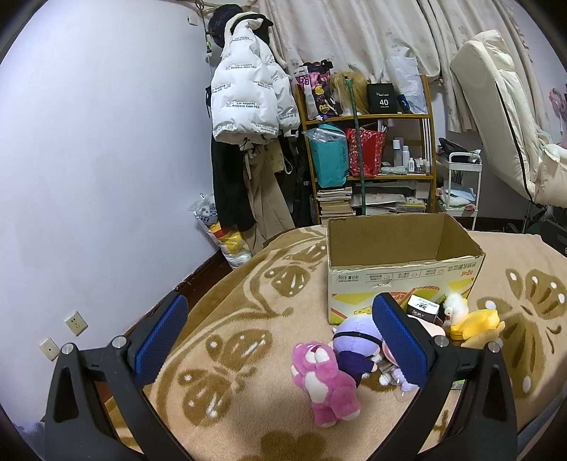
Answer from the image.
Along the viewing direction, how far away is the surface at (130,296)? About 847 millimeters.
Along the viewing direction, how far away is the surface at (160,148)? About 946 millimeters.
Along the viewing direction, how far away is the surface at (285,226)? About 1244 millimeters.
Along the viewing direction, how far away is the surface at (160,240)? About 1008 millimeters.
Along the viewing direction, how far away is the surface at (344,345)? About 243 millimeters.
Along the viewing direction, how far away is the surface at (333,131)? About 1002 millimeters.
